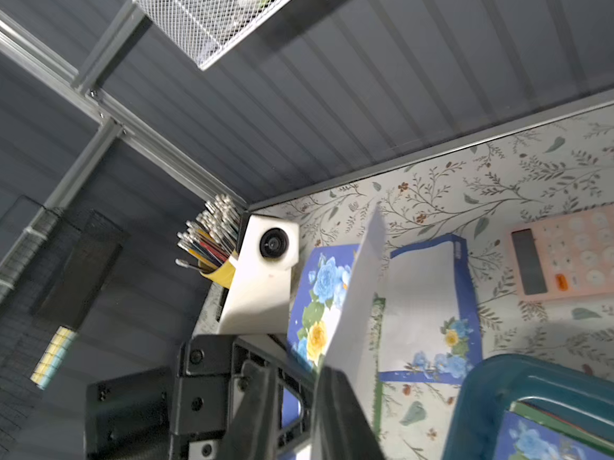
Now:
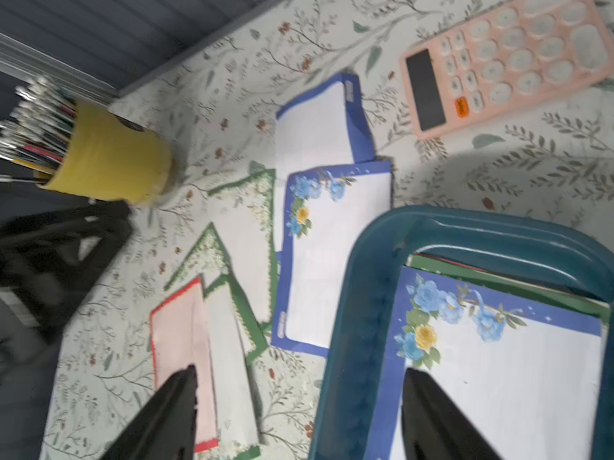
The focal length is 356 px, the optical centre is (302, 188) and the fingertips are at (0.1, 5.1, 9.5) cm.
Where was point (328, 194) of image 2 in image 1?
[435, 331]
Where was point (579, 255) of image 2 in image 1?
out of view
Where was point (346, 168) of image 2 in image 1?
[452, 311]
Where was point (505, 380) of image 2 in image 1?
out of view
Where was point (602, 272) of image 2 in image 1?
out of view
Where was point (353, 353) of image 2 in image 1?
out of view
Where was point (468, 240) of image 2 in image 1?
[571, 399]
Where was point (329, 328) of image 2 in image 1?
[438, 457]
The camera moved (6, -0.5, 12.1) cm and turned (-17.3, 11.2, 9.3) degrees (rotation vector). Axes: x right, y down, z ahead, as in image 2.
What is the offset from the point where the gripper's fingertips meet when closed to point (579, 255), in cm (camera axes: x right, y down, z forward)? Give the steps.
In image 1: out of view, so can't triangulate
Estimated depth ≈ 19.8 cm
Right of the camera ≈ 15.5 cm
Down from the camera ≈ 3.5 cm
Offset = (right, down, depth) − fingertips = (15.5, 3.5, 19.8) − (0.1, 5.1, 9.5) = (15.4, -1.6, 10.3) cm
Is that point where the fingertips would close? no
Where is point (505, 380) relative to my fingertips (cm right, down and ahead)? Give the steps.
In image 1: out of view, so can't triangulate
Estimated depth ≈ 23.8 cm
Right of the camera ≈ 13.7 cm
Down from the camera ≈ 12.0 cm
Offset = (right, down, depth) − fingertips = (13.7, 12.0, 23.8) − (0.1, 5.1, 9.5) = (13.6, 6.9, 14.3) cm
Is that point where the fingertips would close? no
